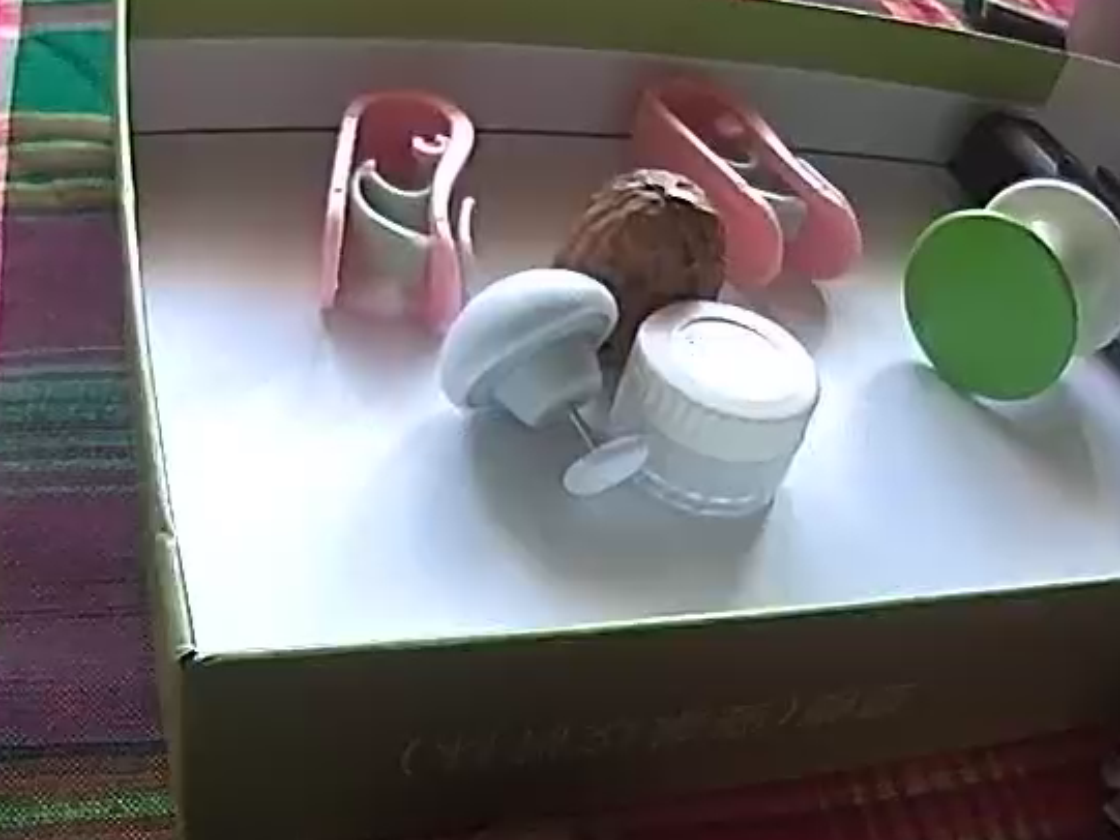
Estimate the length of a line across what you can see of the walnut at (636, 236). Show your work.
Real size ≈ 2.0 cm
Opposite edges: (605, 185), (676, 302)
Size in the image = √((676 − 605)² + (302 − 185)²) = 137 px
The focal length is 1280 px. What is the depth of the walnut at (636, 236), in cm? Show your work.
Distance = focal length × real size ÷ size in the image = 1280 × 2.0 ÷ 137 = 18.7 cm
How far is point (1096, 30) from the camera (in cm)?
30.5
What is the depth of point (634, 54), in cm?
22.5
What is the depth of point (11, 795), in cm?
13.2
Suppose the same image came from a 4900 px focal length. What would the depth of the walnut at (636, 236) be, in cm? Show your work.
Distance = focal length × real size ÷ size in the image = 4900 × 2.0 ÷ 137 = 71.5 cm
